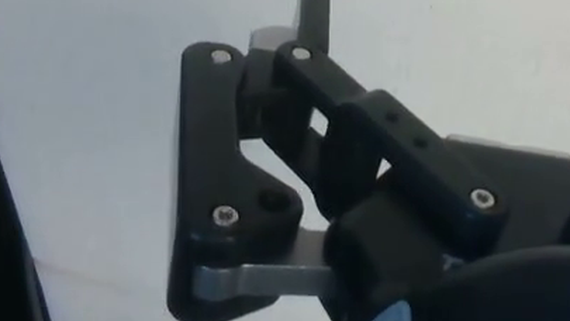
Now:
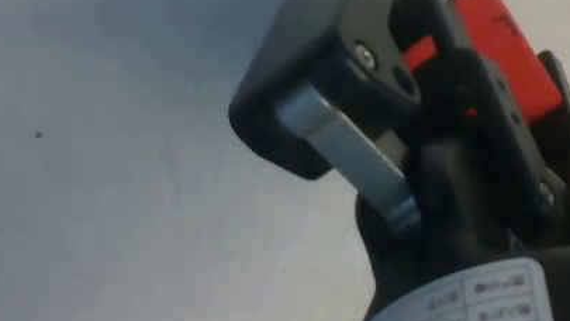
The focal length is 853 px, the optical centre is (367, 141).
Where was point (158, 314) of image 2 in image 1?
[338, 34]
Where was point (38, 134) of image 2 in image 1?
out of view
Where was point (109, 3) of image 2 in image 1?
out of view
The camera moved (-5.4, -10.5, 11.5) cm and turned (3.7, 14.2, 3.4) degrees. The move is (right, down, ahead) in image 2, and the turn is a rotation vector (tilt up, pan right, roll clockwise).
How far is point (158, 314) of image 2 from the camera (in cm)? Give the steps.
Match in image 1: (338, 34)
Lens distortion: small
With the camera's turn undone = (338, 34) rotated by (-3.7, -14.2, -3.4) degrees = (116, 95)
Parallax in y = 95 - 314 = -219 px
Pixels from centre = 95 - 141 = -46 px
Depth = (focal length * move down - pixels from centre * move ahead) / parallax = (853 * (-10.5) - (-46) * 11.5) / (-219) = (-8956.5 - (-529)) / (-219) = -8427.5 / (-219) = 38.5 cm
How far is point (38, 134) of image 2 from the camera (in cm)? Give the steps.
Match in image 1: out of view, so can't triangulate
Estimated depth ≈ 30.6 cm
